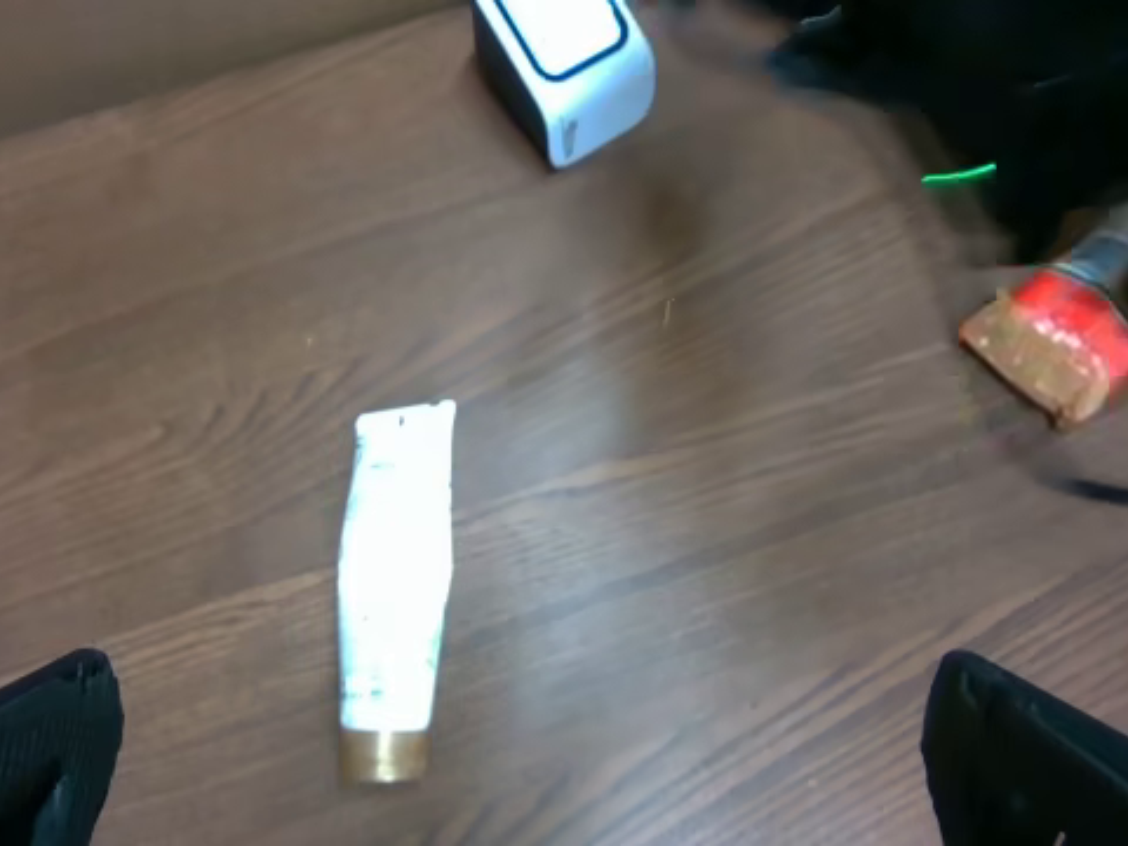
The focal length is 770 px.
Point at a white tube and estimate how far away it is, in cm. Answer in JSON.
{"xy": [395, 591], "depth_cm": 43.7}
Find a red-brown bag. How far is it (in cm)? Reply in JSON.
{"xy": [1061, 341], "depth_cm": 47.9}
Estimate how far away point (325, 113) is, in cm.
56.8
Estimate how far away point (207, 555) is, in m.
0.477
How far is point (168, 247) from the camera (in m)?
0.538
